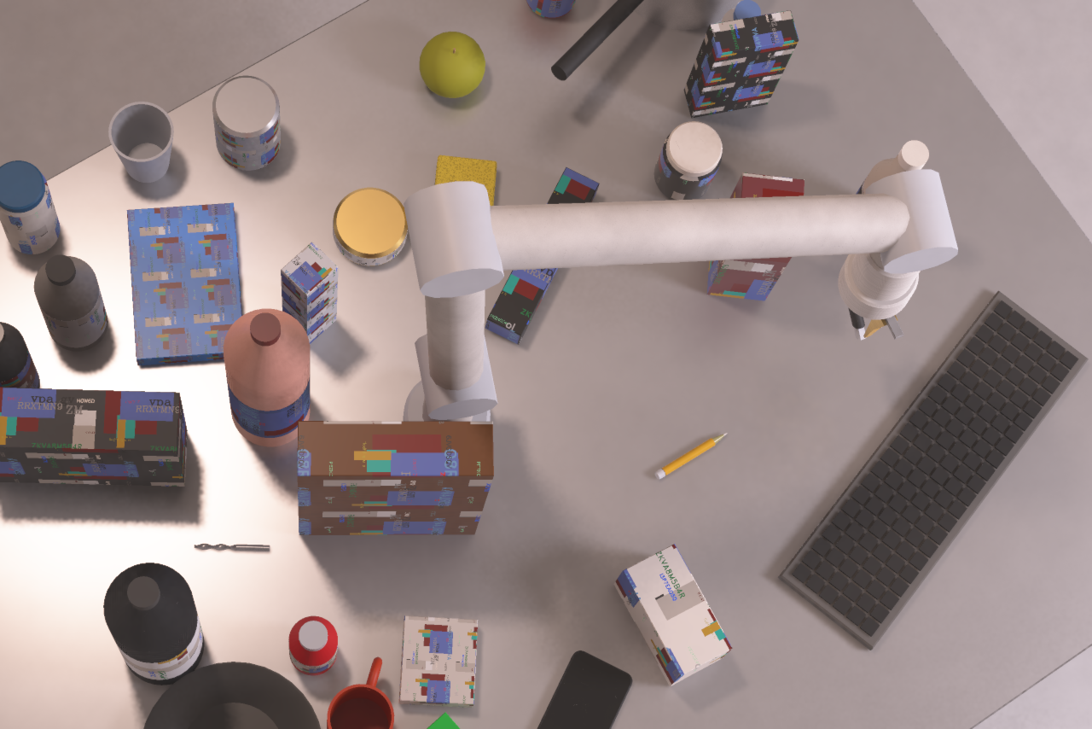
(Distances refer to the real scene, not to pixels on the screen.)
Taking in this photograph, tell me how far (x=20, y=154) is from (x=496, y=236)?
1719 millimetres

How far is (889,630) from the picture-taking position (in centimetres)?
258.2

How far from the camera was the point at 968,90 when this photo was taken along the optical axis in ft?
9.104

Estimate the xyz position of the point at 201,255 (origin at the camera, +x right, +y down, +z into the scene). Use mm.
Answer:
(-386, -122, 2600)

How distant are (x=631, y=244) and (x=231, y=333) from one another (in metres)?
0.504

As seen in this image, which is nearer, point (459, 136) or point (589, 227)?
point (589, 227)

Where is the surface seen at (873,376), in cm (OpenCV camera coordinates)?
(37.6, 1.4, 266.3)

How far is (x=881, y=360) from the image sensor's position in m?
2.670

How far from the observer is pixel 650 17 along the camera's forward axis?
2.748 meters

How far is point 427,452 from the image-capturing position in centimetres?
229.5

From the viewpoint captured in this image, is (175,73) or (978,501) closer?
(978,501)

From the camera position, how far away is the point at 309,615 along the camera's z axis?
252.4cm

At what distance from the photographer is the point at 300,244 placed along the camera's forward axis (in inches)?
103.95

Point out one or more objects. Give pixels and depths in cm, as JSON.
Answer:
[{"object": "bottle", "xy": [154, 622], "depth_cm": 223.7}]

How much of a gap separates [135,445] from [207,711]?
0.307 m

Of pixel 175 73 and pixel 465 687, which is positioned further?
pixel 175 73

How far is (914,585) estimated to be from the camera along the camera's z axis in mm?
2585

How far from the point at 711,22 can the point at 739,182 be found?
325mm
